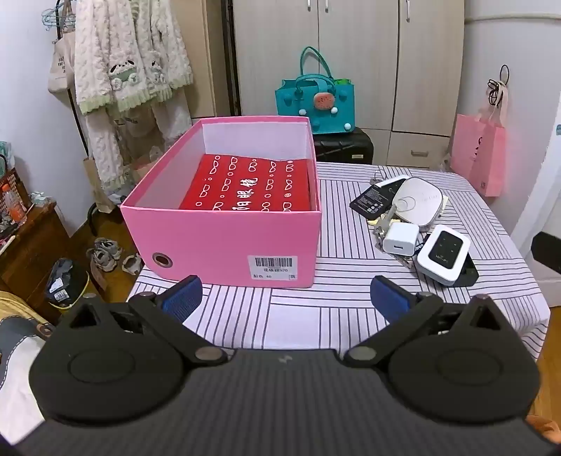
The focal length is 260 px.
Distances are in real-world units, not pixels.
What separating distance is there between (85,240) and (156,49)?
118.3 centimetres

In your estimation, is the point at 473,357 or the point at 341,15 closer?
the point at 473,357

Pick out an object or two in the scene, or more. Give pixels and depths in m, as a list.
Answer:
- striped table (351, 302): 0.279 m
- red case (249, 186): 0.434 m
- pink box (224, 242): 0.254 m

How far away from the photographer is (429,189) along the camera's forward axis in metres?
0.355

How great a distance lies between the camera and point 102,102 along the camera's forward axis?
69.1 cm

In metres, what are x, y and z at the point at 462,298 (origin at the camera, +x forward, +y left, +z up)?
(0.265, -0.229, -0.104)

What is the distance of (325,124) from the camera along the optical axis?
3.229 ft

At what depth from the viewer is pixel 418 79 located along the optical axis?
0.967 meters

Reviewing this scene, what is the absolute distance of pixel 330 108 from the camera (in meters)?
0.930

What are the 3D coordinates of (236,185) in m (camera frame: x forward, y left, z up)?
(0.438, 0.078, 0.053)

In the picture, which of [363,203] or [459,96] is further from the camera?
[459,96]

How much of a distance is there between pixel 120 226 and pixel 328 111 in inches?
54.99

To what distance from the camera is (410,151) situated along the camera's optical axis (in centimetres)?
119.5

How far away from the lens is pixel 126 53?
71.4 centimetres

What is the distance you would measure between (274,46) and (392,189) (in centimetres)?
88.1

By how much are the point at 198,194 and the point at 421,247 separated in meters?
0.354

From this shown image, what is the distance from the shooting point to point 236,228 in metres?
0.240

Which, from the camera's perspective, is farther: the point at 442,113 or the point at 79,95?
the point at 442,113
